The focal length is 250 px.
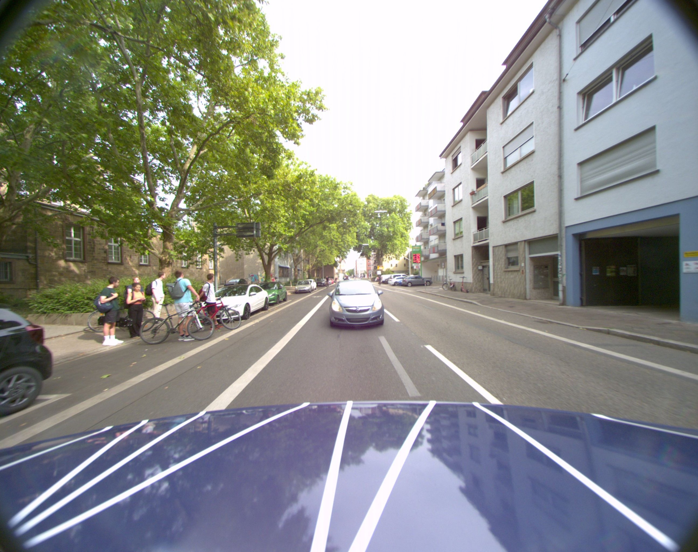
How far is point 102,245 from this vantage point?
2371 cm

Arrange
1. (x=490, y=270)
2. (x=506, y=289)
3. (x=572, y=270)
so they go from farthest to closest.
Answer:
1. (x=490, y=270)
2. (x=506, y=289)
3. (x=572, y=270)

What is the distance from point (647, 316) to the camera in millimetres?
8311

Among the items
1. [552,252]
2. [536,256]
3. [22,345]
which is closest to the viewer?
[22,345]

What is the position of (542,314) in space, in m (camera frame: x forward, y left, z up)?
(9.96, -7.82, -1.43)

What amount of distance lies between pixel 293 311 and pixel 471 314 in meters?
8.30

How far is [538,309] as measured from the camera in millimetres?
11038

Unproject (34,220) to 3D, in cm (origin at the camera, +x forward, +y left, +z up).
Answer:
(1586, 2045, 378)

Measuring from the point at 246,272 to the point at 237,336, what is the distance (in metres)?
42.0

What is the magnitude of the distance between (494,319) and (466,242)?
35.9 ft

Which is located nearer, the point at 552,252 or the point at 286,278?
the point at 552,252

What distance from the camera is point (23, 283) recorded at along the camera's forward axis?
17.9 metres

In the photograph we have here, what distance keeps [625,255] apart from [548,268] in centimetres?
287

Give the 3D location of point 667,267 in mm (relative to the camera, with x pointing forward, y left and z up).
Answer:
(10287, -13298, 484)

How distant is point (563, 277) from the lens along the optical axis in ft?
34.0

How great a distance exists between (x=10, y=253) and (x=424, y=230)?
158 feet

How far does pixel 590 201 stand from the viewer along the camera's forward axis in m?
9.22

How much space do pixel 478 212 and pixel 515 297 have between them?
7.36 metres

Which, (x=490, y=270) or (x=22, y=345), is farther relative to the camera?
(x=490, y=270)

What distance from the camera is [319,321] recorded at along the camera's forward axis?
9353 millimetres

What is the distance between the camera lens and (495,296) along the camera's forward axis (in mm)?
15382

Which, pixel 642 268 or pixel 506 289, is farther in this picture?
pixel 506 289

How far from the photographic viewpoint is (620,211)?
8.22 metres
